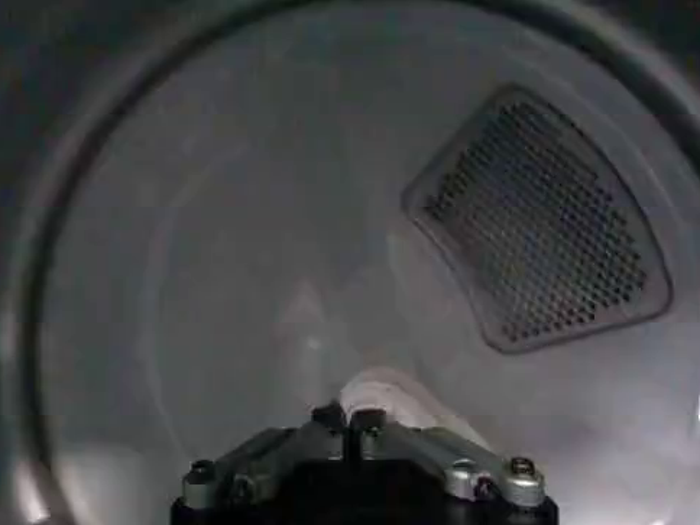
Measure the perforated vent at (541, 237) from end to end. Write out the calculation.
Actual size ≈ 22.3 cm
Endpoints: (468, 120), (598, 330)
Size in the image = √((598 - 468)² + (330 - 120)²) = 247 px
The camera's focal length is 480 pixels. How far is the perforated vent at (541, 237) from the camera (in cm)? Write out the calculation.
Distance from the camera = focal length · actual size / size in the image = 480 · 22.3 / 247 = 43.3 cm
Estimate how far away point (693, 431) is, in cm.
40.3
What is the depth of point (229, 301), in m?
0.459
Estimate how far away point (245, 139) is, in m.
0.451
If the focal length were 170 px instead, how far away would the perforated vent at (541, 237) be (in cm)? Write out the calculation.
Distance from the camera = focal length · actual size / size in the image = 170 · 22.3 / 247 = 15.3 cm
